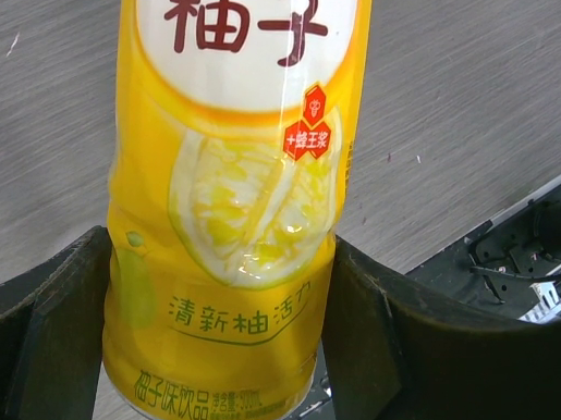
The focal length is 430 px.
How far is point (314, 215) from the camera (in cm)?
9.7
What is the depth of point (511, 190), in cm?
47.6
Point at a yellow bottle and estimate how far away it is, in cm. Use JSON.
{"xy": [245, 15], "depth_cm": 8.4}
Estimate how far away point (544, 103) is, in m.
0.497
